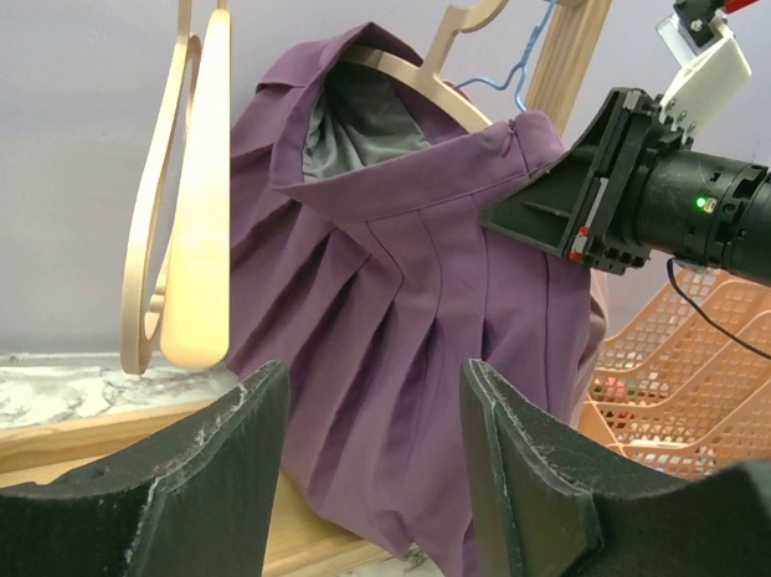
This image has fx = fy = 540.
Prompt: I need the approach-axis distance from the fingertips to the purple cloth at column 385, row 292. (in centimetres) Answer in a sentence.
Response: Projected onto the approach axis, the distance from the fingertips to the purple cloth at column 385, row 292 comes to 20.2 cm.

